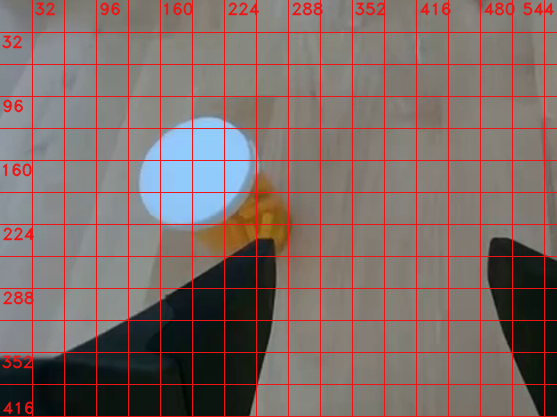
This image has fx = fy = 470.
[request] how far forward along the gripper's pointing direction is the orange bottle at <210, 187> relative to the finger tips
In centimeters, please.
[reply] 6.3 cm.
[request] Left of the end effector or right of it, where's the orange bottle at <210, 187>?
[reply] Left.
